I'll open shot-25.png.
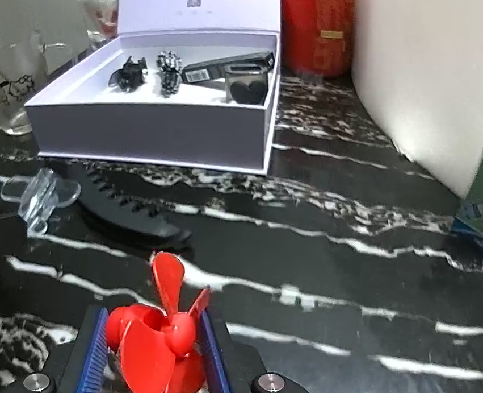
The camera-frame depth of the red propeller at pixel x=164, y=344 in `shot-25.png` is 93mm.
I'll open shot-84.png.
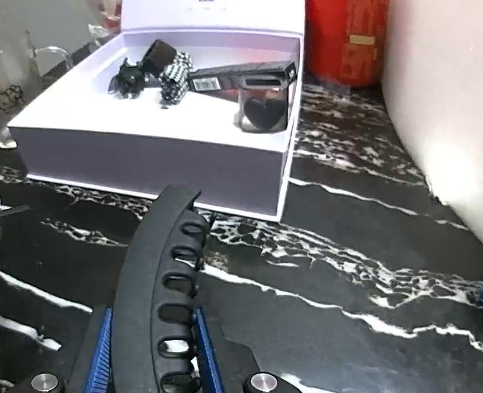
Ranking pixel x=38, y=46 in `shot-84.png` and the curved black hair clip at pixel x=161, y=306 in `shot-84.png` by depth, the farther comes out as pixel x=38, y=46 in `shot-84.png`.
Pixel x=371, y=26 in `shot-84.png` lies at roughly 338mm from the camera.
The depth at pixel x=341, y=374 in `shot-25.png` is 162mm.
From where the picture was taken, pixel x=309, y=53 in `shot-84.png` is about 394mm away.
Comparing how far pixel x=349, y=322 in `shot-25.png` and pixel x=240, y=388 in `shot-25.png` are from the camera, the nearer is pixel x=240, y=388 in `shot-25.png`.
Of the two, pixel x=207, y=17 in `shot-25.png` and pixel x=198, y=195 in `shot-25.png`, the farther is pixel x=207, y=17 in `shot-25.png`.
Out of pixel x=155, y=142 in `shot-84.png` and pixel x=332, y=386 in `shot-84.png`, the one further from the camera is pixel x=155, y=142 in `shot-84.png`.
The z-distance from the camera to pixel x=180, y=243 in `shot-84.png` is 128mm.
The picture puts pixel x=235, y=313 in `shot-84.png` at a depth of 193mm.
